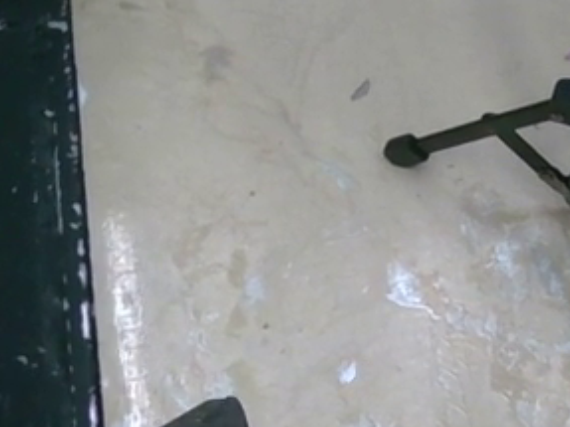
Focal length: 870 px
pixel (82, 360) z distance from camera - 0.403 m
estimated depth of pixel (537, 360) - 0.370 m
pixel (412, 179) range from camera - 0.422 m
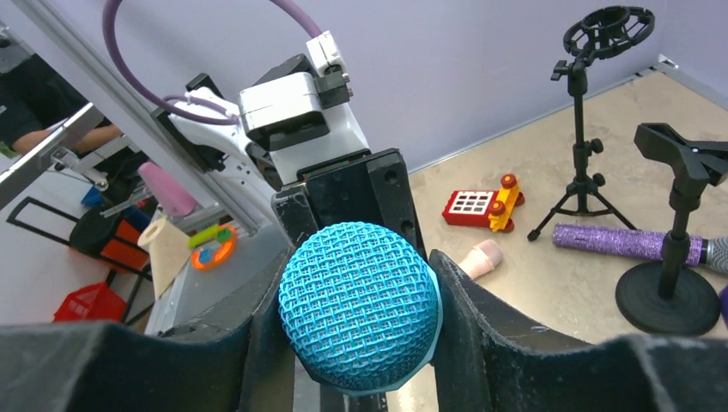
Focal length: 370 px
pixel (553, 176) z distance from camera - 0.707 m
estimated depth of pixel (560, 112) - 0.806 m
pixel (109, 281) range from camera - 2.630 m
